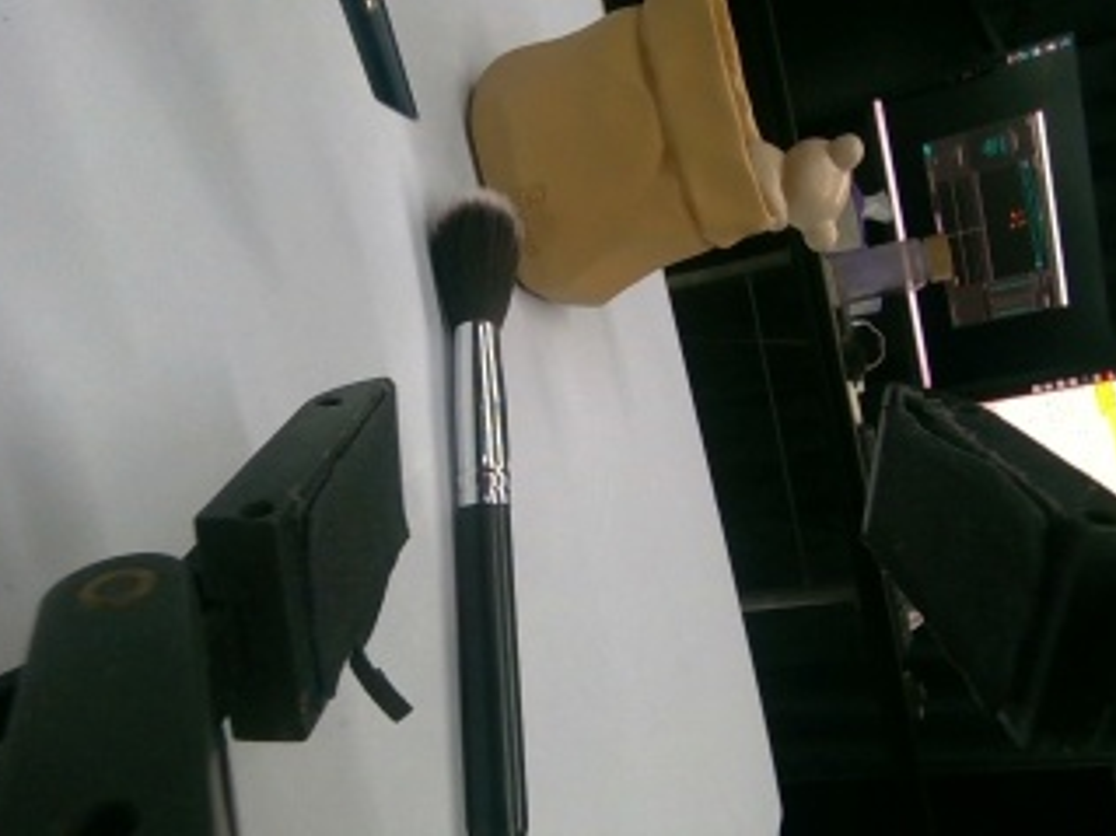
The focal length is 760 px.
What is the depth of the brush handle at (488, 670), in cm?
16.3
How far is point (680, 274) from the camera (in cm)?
168.6
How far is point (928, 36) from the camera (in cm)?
150.9
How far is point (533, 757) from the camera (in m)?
0.195
